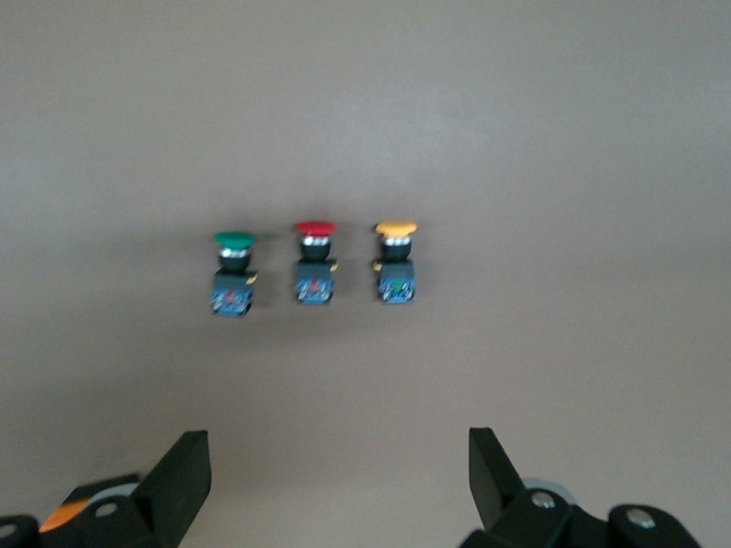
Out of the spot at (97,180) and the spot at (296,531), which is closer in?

The spot at (97,180) sits closer.

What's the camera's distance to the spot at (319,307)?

46.3 centimeters.

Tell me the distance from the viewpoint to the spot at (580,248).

I'd estimate 46.7 centimeters.

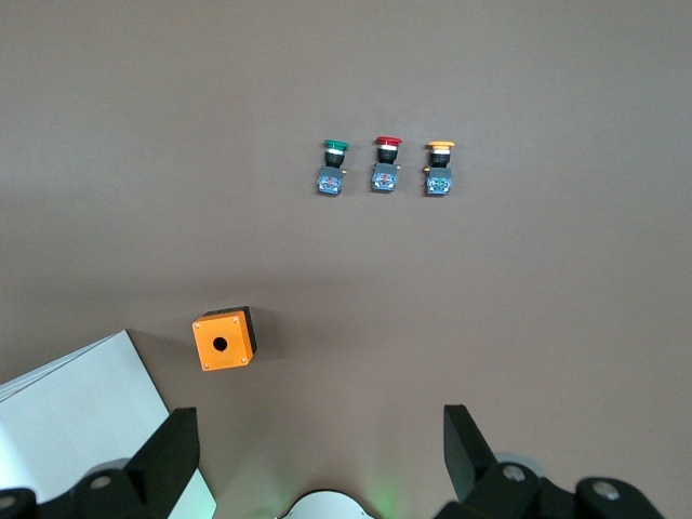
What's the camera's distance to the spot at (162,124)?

64.4 centimeters.

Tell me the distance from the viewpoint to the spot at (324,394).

I'd estimate 70.5 centimeters.

